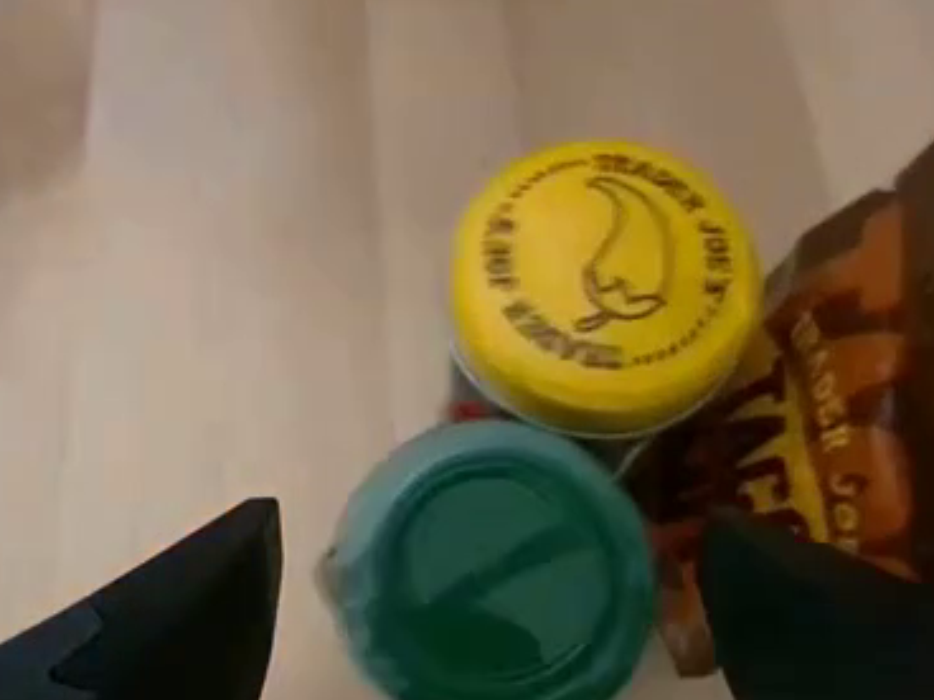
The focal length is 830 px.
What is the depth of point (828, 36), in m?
0.274
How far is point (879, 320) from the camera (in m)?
0.122
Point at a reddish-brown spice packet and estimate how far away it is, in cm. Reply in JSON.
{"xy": [846, 417], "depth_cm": 12.5}
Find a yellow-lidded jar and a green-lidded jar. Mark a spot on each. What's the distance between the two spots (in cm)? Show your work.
Yellow-lidded jar: pixel (605, 282), depth ≈ 12.4 cm
Green-lidded jar: pixel (491, 592), depth ≈ 10.9 cm
Offset across the image ≈ 4.7 cm
Depth offset = 12.4 − 10.9 = 1.5 cm
Total distance = √(offset across the image² + depth offset²) = √(4.7² + 1.5²) = 4.9 cm
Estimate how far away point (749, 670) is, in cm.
9.2
